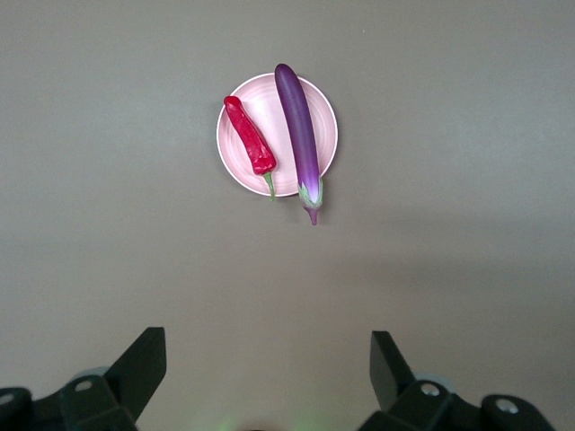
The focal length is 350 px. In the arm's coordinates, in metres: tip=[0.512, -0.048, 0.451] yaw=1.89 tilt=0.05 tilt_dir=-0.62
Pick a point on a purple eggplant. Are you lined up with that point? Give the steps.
Purple eggplant: at (292, 96)
Going straight down, the gripper lands at: (295, 224)
Offset right in the image: about 0.001 m
Offset up in the image: about 0.205 m
Image right, in the arm's axes = (cos(yaw), sin(yaw)) = (cos(1.89), sin(1.89)) = (-0.314, 0.949)
Image up, in the arm's axes = (-sin(yaw), cos(yaw)) = (-0.949, -0.314)
Move = offset right * image right + offset up * image up = 0.001 * (-0.314, 0.949) + 0.205 * (-0.949, -0.314) = (-0.195, -0.063) m
Goal = tip + move = (0.512, -0.048) + (-0.195, -0.063) = (0.317, -0.111) m
Length of the move = sqrt((-0.195)^2 + (-0.063)^2) = 0.205 m
Lined up (within 0.02 m)? 0.205 >= 0.02, so no
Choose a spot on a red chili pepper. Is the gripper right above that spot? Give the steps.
Red chili pepper: at (262, 159)
Going straight down, the gripper lands at: (295, 224)
Offset right in the image: about -0.048 m
Offset up in the image: about 0.112 m
Image right, in the arm's axes = (cos(yaw), sin(yaw)) = (cos(1.89), sin(1.89)) = (-0.314, 0.949)
Image up, in the arm's axes = (-sin(yaw), cos(yaw)) = (-0.949, -0.314)
Move = offset right * image right + offset up * image up = -0.048 * (-0.314, 0.949) + 0.112 * (-0.949, -0.314) = (-0.091, -0.081) m
Goal = tip + move = (0.512, -0.048) + (-0.091, -0.081) = (0.421, -0.129) m
Length of the move = sqrt((-0.091)^2 + (-0.081)^2) = 0.122 m
Lined up (within 0.02 m)? 0.122 >= 0.02, so no
